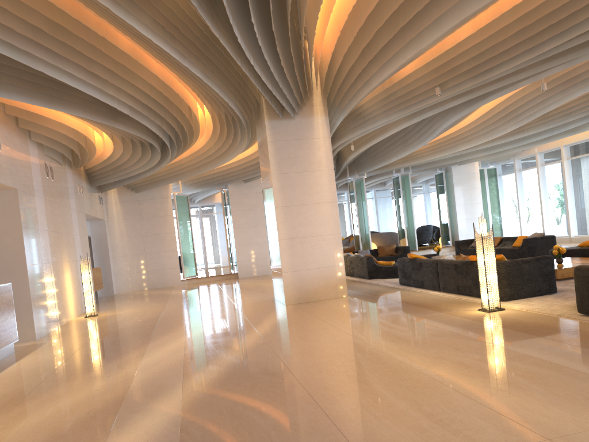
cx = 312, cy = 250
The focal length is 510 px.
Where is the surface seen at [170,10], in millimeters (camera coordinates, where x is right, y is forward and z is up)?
(-1548, 5576, 2626)

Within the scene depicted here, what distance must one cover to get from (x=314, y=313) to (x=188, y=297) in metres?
6.20

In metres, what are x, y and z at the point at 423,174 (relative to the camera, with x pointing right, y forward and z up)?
(5.59, 25.58, 3.80)

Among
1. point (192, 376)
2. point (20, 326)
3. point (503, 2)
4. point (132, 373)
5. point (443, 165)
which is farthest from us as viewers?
point (443, 165)

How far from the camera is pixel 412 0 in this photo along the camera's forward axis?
5.91 meters

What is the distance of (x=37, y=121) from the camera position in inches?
364

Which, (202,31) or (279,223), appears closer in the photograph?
(202,31)

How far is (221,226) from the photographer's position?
26475 mm

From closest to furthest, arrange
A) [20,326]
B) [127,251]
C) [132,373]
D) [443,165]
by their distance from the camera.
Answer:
[132,373], [20,326], [127,251], [443,165]

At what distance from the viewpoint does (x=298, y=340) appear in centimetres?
626

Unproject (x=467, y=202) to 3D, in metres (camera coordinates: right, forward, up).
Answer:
(6.46, 21.25, 2.01)

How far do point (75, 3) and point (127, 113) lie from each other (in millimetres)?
2561

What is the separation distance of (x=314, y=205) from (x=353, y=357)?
16.8 ft

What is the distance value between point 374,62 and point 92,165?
32.8ft

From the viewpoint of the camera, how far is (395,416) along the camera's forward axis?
338cm

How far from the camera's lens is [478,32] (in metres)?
7.51

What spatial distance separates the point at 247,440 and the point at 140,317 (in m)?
7.66

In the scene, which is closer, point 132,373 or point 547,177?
point 132,373

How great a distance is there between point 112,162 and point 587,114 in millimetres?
12300

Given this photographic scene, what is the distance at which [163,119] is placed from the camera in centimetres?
973

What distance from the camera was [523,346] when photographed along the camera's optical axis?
4817 mm

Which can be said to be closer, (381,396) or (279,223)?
(381,396)

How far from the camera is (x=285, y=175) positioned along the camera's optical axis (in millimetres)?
9711
